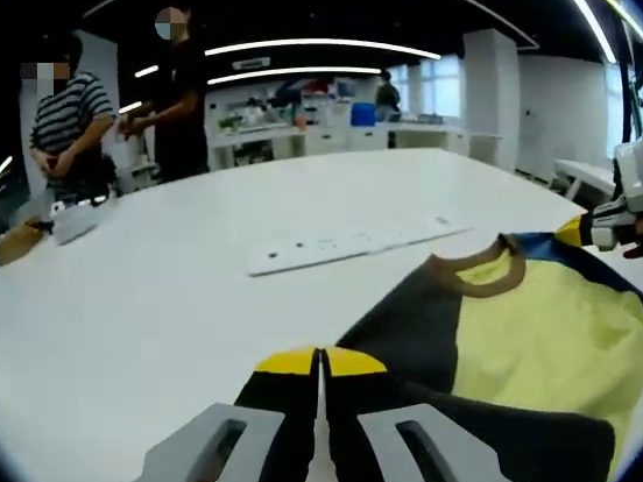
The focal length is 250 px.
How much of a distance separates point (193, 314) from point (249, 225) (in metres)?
0.184

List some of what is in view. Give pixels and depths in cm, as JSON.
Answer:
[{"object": "desk", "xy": [169, 306], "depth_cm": 20.7}]

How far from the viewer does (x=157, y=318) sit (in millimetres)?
192

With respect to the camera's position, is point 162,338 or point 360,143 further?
point 360,143

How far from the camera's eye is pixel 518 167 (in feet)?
10.604

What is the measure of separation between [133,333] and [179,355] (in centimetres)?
6.8

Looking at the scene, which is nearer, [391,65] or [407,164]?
[407,164]

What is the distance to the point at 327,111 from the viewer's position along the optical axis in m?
2.052

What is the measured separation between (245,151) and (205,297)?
427.7 cm

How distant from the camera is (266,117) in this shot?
14.629ft

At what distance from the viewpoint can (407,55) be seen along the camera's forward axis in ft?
13.509

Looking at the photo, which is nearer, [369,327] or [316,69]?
[369,327]

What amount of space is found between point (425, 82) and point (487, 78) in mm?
1854

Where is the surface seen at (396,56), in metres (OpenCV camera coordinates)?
(1.735, -4.240, 4.318)

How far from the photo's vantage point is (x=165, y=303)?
0.695 feet

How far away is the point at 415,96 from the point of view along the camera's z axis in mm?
4502

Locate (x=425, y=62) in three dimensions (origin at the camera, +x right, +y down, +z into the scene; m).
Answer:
(2.234, -3.820, 3.908)

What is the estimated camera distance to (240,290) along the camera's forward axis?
22.8 centimetres
